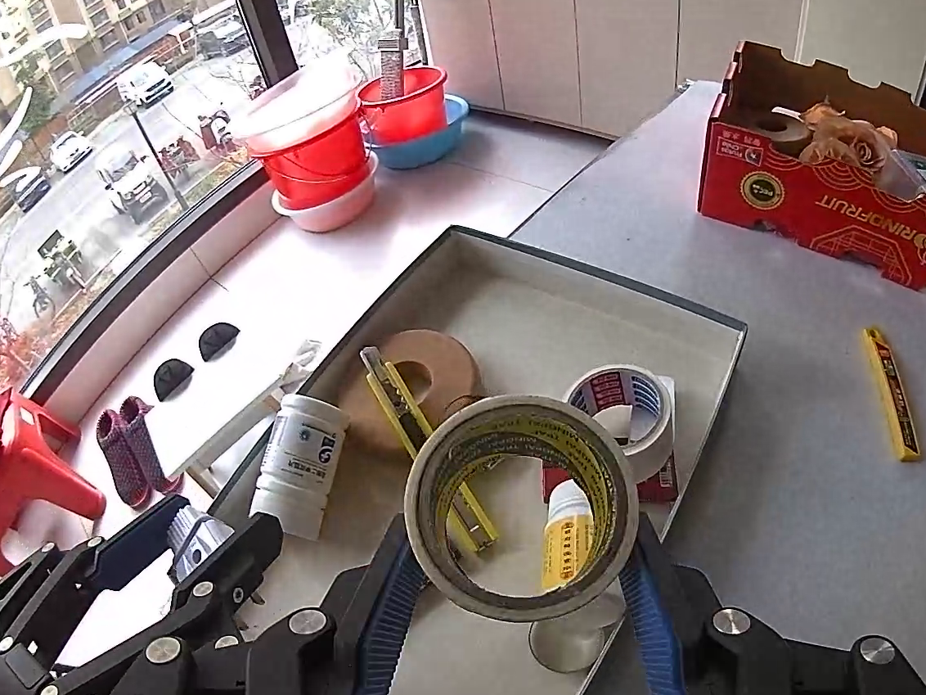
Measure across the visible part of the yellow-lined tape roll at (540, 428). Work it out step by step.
Real size ≈ 4.6 cm
Edges: (406, 526), (634, 488)
Apparent size = sqrt((634 - 406)^2 + (526 - 488)^2) = 231 px
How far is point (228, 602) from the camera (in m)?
0.126
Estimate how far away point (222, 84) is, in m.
1.081
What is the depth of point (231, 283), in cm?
124.8
